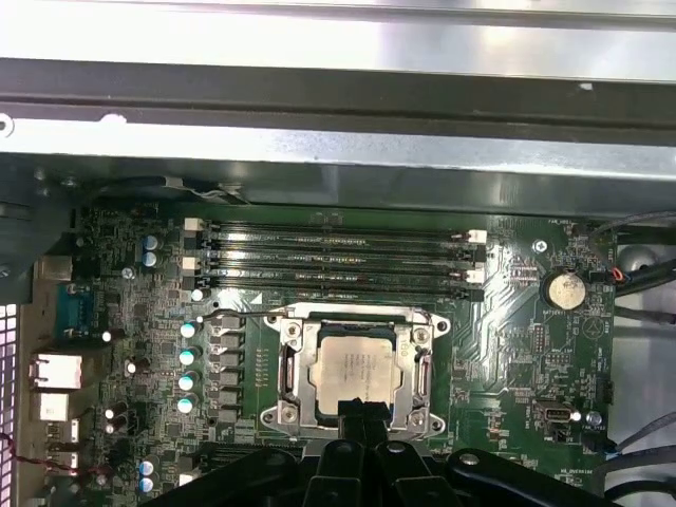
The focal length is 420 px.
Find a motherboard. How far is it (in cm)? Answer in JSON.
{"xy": [217, 330], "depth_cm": 23.6}
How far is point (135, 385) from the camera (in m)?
0.24
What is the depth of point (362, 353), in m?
0.23
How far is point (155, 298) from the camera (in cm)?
23.8
